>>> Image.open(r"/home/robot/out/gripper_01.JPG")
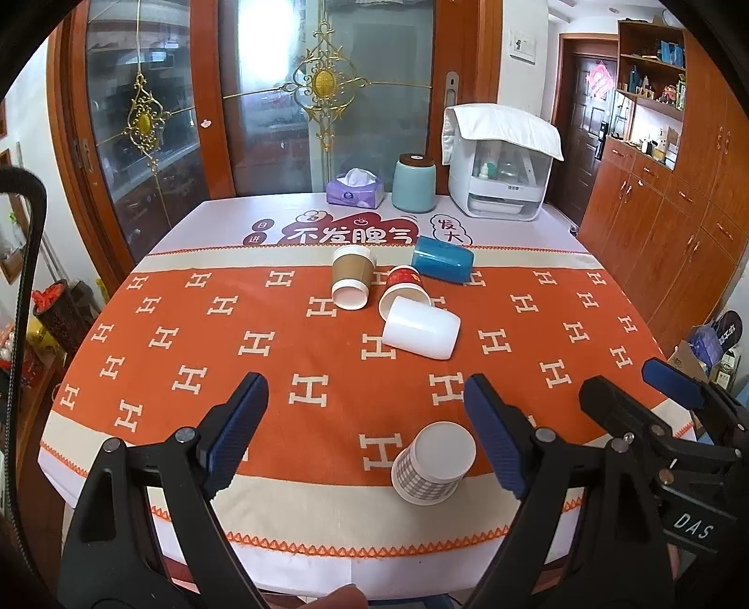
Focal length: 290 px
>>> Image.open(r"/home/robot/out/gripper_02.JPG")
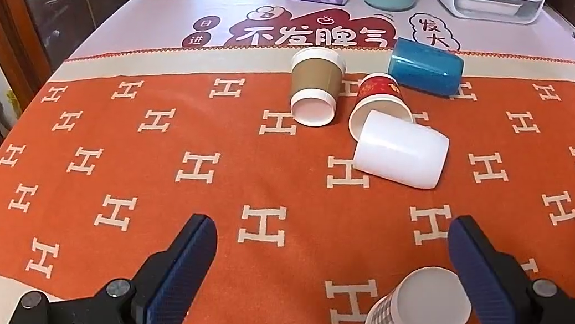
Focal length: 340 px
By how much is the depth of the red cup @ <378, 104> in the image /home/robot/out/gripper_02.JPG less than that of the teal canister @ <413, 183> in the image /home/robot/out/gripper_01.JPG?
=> 29.4 cm.
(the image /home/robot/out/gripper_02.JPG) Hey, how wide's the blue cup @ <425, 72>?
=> 6.6 cm.
